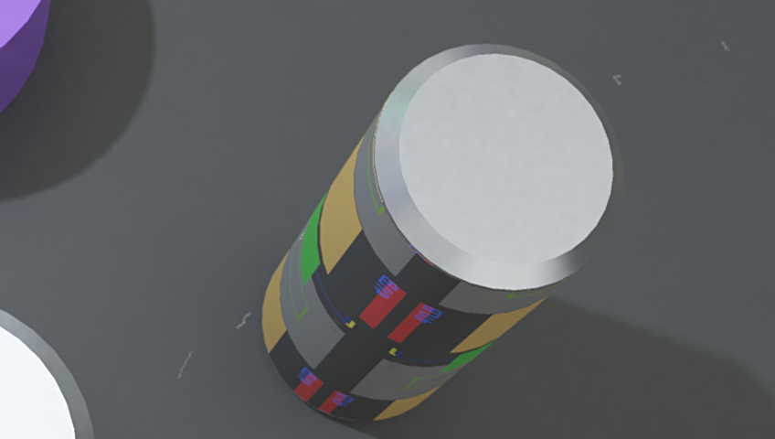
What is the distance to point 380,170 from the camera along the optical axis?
35.5cm

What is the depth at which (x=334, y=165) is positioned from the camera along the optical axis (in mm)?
495

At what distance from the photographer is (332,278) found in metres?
0.40

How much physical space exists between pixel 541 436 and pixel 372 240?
137 mm

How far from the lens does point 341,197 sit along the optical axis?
15.14 inches

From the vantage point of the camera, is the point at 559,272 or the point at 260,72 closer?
the point at 559,272

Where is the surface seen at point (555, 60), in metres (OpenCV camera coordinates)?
(0.049, -0.046, 0.523)

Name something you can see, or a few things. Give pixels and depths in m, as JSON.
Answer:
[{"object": "can", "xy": [442, 230], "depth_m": 0.351}]

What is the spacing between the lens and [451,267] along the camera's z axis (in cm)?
35.2

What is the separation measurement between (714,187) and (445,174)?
0.616 feet

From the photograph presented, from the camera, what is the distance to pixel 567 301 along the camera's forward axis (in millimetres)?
500

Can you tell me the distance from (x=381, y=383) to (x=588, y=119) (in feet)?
0.32

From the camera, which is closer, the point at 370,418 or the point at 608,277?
the point at 370,418

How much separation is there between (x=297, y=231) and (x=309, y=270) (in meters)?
0.07

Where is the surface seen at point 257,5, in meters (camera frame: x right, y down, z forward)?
(-0.037, -0.061, 0.505)

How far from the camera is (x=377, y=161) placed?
14.00 inches

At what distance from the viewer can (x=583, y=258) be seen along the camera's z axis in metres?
0.36

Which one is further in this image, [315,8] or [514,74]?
[315,8]
